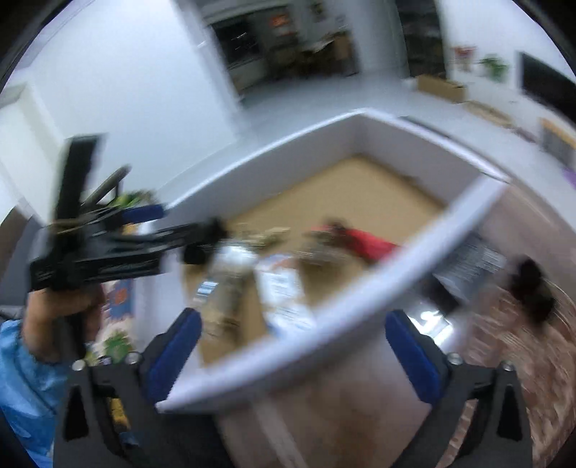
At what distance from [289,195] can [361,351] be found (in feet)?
0.96

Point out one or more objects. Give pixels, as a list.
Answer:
- clear bottle (230, 274)

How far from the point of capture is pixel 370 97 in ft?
7.01

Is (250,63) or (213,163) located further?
(250,63)

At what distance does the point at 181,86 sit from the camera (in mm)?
1450

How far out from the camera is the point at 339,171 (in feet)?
1.34

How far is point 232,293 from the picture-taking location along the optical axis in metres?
0.28

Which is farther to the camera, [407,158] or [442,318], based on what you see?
[407,158]

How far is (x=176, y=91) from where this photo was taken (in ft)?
4.80

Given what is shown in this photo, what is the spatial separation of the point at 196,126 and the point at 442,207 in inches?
87.64

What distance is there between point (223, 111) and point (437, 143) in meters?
2.19

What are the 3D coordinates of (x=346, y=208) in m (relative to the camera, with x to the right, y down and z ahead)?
(0.091, -0.062, 0.349)

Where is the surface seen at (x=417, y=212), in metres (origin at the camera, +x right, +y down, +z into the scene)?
(0.198, -0.052, 0.304)

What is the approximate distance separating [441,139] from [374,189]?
0.15 m

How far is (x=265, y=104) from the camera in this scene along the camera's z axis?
2824 millimetres

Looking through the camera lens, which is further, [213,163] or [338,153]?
[213,163]

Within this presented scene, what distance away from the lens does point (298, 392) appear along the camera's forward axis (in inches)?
8.10

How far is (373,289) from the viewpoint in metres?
0.14
